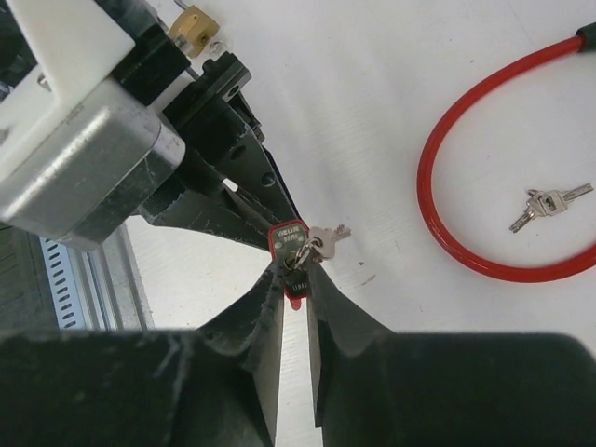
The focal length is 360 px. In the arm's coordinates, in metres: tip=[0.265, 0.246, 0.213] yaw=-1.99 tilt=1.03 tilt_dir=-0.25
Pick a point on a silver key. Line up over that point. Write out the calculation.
Silver key: at (323, 239)
Where the gripper would land: (299, 269)
Error right in the picture ~ 0.010 m
Error up in the picture ~ 0.013 m
Picture right, in the arm's axes = (cos(yaw), sin(yaw)) = (cos(-1.99), sin(-1.99)) = (-0.407, -0.913)
Picture up, in the arm's axes = (-sin(yaw), cos(yaw)) = (0.913, -0.407)
Move = error right * picture right + error up * picture up = 0.010 * (-0.407, -0.913) + 0.013 * (0.913, -0.407) = (0.008, -0.014) m
New position = tip + move = (0.265, 0.246) + (0.008, -0.014) = (0.273, 0.232) m
Length of the move = sqrt(0.008**2 + (-0.014)**2) = 0.016 m
Lined up to begin with (within 0.02 m)? 0.016 < 0.02, so yes
